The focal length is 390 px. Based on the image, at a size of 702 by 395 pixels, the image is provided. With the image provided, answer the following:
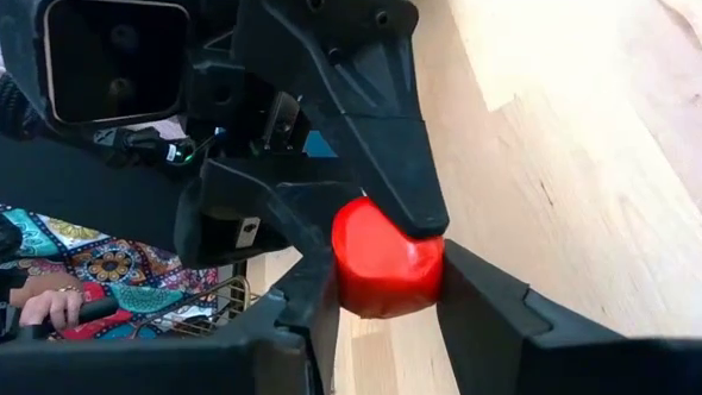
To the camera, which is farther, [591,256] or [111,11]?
[591,256]

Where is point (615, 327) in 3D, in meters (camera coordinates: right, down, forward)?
(0.164, 0.081, 0.239)

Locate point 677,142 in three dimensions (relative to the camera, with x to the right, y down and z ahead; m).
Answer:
(0.213, -0.036, 0.250)

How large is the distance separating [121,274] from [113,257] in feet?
0.217

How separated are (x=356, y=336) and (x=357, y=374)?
0.111ft

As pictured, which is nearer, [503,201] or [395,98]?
[395,98]

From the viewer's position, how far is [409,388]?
0.318 metres

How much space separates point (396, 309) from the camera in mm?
95

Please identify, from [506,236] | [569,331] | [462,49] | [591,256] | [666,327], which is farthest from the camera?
[462,49]

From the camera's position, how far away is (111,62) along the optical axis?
0.124m

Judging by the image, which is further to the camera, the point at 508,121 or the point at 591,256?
the point at 508,121

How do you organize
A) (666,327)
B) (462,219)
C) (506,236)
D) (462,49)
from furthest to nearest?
(462,49), (462,219), (506,236), (666,327)

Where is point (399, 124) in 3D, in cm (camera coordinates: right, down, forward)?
(1.4, -2.1, 11.0)

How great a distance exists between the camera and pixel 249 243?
0.636 feet

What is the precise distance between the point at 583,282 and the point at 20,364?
0.294m

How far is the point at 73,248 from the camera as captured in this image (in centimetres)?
128.3

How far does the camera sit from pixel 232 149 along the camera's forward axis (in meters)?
0.157

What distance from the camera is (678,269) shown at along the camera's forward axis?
22.8cm

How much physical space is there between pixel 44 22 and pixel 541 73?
0.347 meters

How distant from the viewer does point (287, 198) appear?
0.134 m

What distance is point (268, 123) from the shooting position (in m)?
0.156

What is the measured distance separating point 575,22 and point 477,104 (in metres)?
0.103

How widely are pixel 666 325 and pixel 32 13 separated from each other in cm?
32.2
